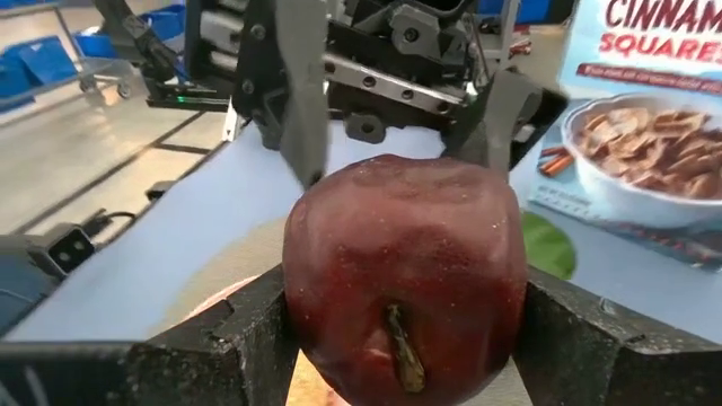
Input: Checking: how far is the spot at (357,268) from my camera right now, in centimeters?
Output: 6.9 centimeters
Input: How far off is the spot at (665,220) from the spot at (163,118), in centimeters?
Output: 335.9 centimeters
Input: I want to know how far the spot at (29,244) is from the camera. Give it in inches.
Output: 15.0 inches
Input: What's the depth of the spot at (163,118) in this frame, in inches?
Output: 118.1 inches
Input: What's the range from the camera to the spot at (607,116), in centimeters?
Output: 36.0 centimeters
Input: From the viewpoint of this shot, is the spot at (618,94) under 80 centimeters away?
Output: yes
